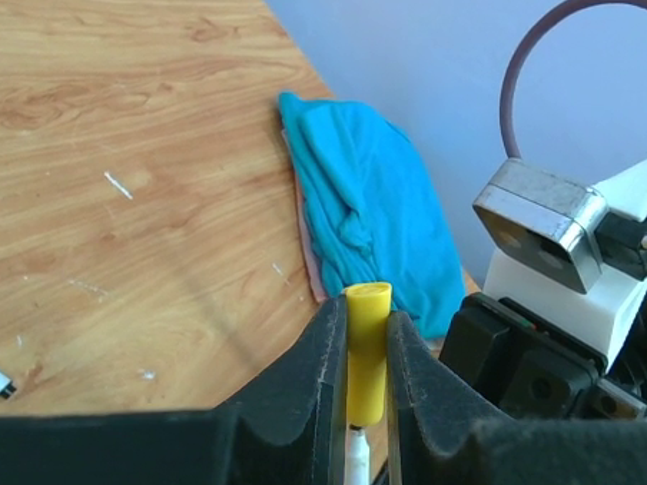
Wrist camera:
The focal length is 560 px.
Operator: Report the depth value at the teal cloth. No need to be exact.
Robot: 57 centimeters
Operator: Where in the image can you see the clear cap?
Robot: Not in the image
